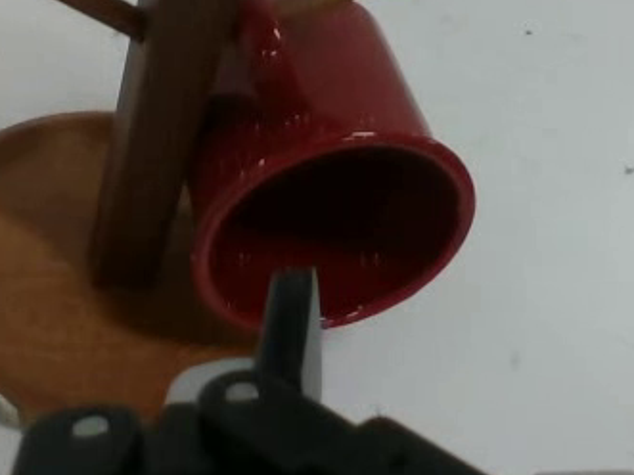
### Is it the case that the point at x=631, y=83 lies farther from the camera than the point at x=336, y=248? True or false?
True.

### Is it the case that the point at x=123, y=175 lies farther from the camera than the point at x=85, y=456? True or false?
True.

### Is it the case that the point at x=435, y=474 lies farther from the camera than the point at x=92, y=246? True or false?
False.

### Say the depth of the point at x=96, y=144. (in meters)
0.478

### What is the true 3D distance from the point at x=123, y=175 to the point at x=631, y=83? (in meters)
0.336

